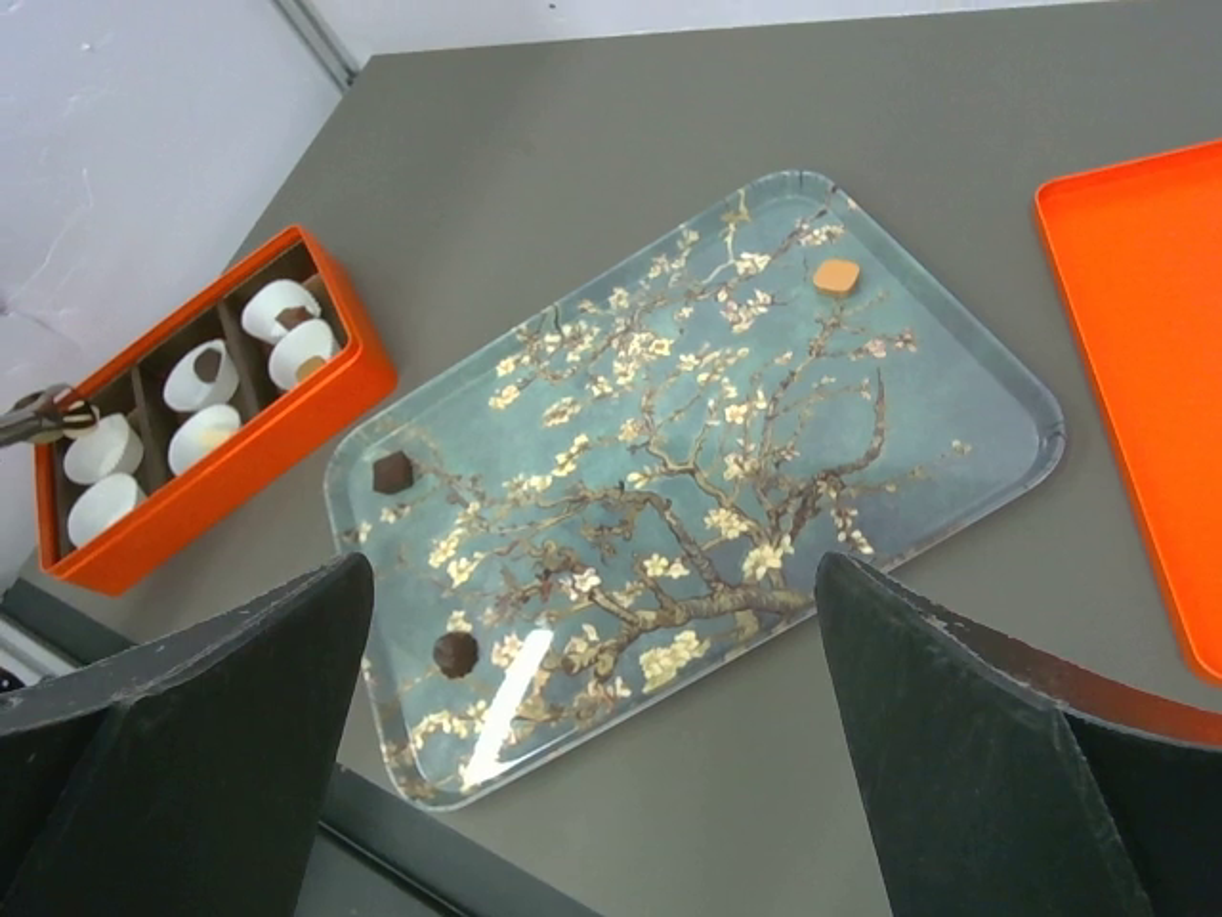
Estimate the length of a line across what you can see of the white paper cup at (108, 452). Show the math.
True size ≈ 7.1 cm
Opposite edges: (73, 481), (134, 432)
Size in pixels = √((134 − 73)² + (481 − 432)²) = 78 px
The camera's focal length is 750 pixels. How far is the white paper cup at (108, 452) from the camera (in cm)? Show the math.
Depth = focal length × true size / size in pixels = 750 × 7.1 / 78 = 68.3 cm
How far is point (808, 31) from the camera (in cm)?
65.2
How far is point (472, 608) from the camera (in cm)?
49.9
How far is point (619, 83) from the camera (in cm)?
71.4
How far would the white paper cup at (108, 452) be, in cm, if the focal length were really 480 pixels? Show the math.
Depth = focal length × true size / size in pixels = 480 × 7.1 / 78 = 43.7 cm
